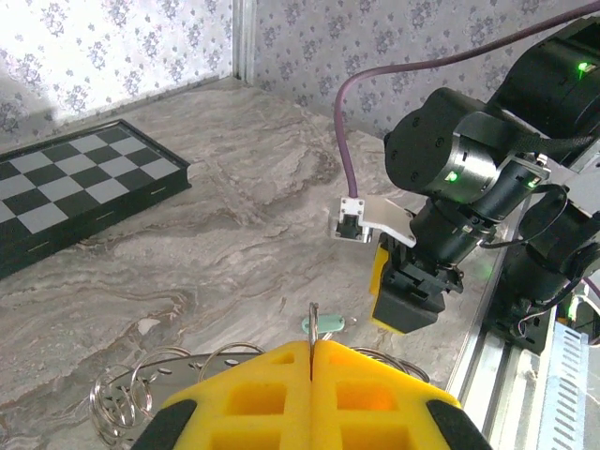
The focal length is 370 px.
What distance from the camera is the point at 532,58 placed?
257 millimetres

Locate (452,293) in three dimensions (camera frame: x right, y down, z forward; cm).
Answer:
(19.3, 8.9, 47.8)

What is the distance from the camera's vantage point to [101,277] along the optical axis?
42.3 centimetres

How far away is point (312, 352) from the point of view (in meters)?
0.082

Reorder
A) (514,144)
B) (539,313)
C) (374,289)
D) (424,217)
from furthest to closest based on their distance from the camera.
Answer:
(539,313) → (374,289) → (424,217) → (514,144)

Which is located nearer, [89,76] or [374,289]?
[374,289]

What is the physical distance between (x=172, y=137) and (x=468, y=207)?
550 mm

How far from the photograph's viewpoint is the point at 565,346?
0.440m

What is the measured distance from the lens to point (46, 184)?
1.540 ft

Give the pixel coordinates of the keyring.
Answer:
[312,318]

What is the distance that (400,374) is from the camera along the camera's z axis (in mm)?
72

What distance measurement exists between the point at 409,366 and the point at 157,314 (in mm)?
272

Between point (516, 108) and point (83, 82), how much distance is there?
2.304 ft

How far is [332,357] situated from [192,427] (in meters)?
0.033

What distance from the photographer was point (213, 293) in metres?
0.428

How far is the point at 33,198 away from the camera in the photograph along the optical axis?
44.7 centimetres

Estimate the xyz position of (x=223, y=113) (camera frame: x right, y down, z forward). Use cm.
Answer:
(-16.8, -23.2, 76.1)

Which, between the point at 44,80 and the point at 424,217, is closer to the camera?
the point at 424,217
